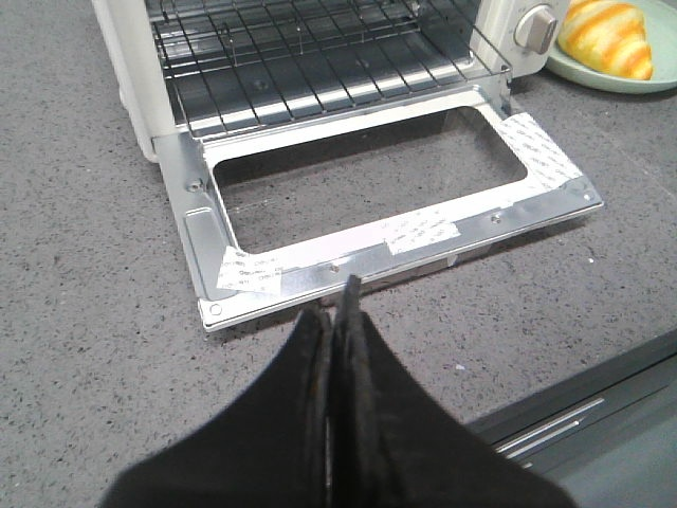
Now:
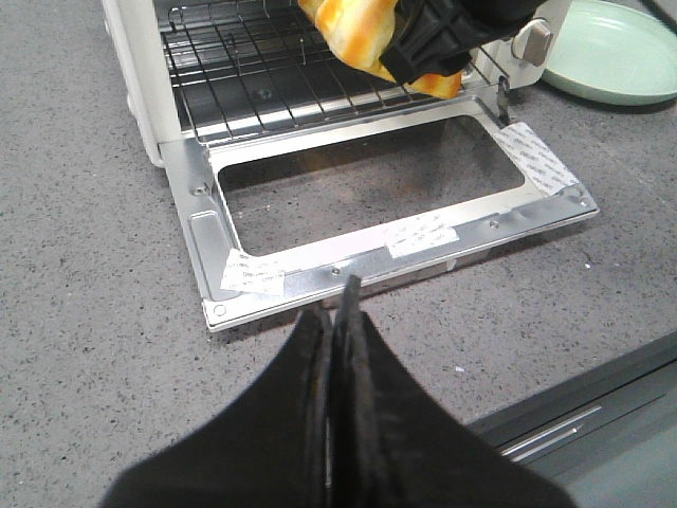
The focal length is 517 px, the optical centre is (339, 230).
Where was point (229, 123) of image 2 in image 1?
[223, 116]
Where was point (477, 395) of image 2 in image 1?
[478, 393]
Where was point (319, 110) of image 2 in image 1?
[316, 102]
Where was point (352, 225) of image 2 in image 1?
[351, 221]
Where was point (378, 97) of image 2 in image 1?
[376, 88]
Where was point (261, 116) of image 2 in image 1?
[257, 109]
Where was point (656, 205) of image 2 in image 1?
[661, 197]
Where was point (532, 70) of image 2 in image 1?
[535, 58]
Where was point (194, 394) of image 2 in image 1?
[191, 394]
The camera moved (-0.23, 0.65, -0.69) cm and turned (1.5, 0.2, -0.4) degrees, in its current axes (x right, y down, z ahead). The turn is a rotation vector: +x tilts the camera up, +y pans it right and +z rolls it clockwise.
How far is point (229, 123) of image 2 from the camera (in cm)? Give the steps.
In image 1: (223, 116)
Lens distortion: small
With the camera's turn undone = (223, 116) rotated by (-1.5, -0.2, 0.4) degrees = (222, 129)
Disparity in x = 222 - 229 = -7 px, too small to triangulate
Depth by eye ≈ 40.7 cm
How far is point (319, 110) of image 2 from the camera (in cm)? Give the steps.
In image 1: (316, 102)
Lens distortion: small
With the camera's turn undone = (316, 102) rotated by (-1.5, -0.2, 0.4) degrees = (315, 116)
Disparity in y = 116 - 110 = 6 px, too small to triangulate
Depth by eye ≈ 42.5 cm
